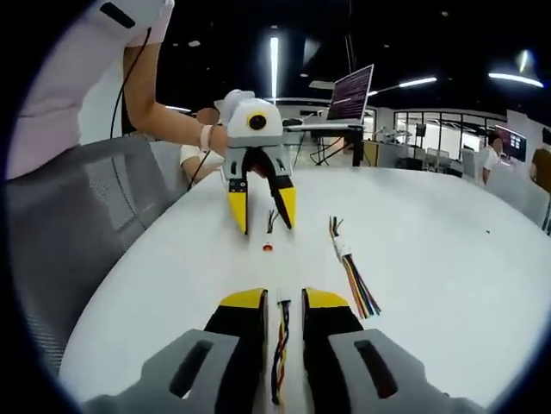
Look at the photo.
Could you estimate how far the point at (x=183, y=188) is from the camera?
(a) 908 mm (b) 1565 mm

(a) 908 mm

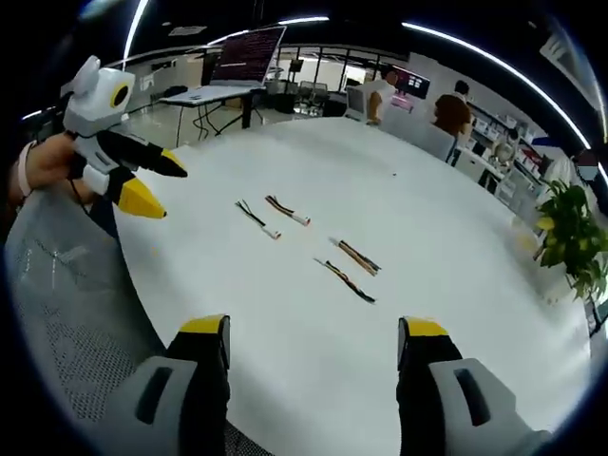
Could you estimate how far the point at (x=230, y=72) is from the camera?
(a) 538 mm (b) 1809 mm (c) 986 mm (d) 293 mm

(a) 538 mm

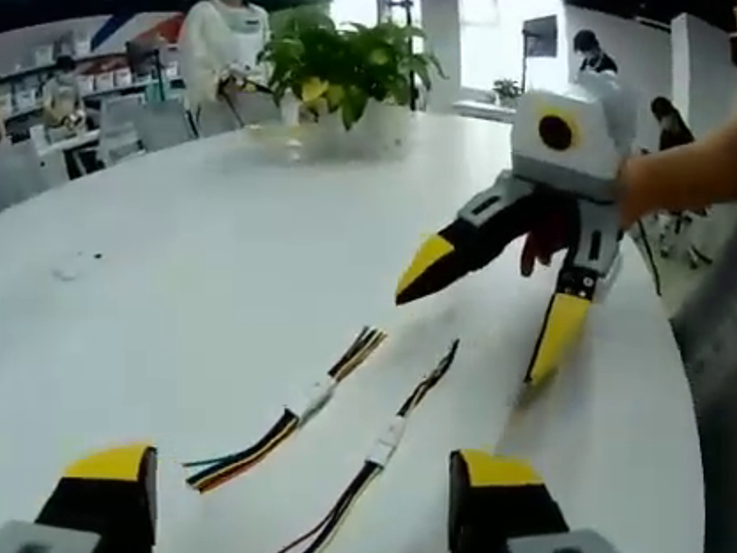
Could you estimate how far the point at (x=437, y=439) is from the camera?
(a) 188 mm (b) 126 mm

(a) 188 mm

